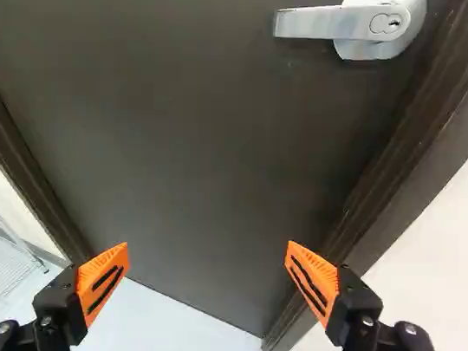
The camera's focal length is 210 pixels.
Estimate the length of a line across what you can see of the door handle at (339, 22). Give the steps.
Real size: about 15.3 cm
Edge pixels: (274, 22), (422, 22)
Size in pixels = 422 - 274 = 148 px
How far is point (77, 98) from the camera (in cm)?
45.1
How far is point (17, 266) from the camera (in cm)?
115.2
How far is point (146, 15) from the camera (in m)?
0.301
